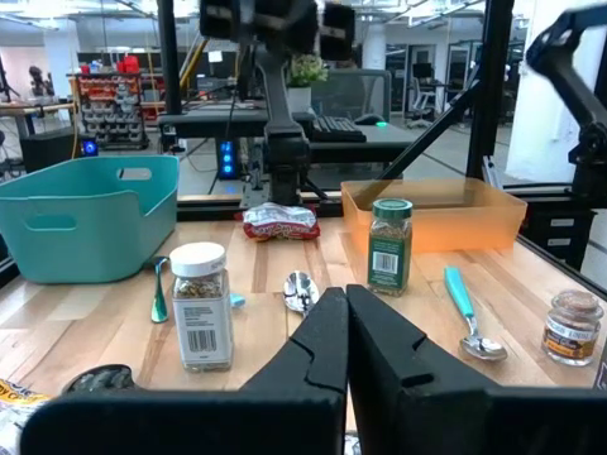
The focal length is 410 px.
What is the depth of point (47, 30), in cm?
435.1
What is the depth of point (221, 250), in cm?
34.2
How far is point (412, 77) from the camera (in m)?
4.096
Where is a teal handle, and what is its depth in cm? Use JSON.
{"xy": [454, 279], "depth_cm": 48.6}
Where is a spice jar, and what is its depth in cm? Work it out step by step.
Pixel: (201, 296)
Edge pixels: (195, 243), (207, 370)
Size in the image = √((207 − 195)² + (370 − 243)²) = 128 px
Real size ≈ 11.3 cm
Distance from the camera = focal length × real size ÷ size in the image = 410 × 11.3 ÷ 128 = 36.2 cm
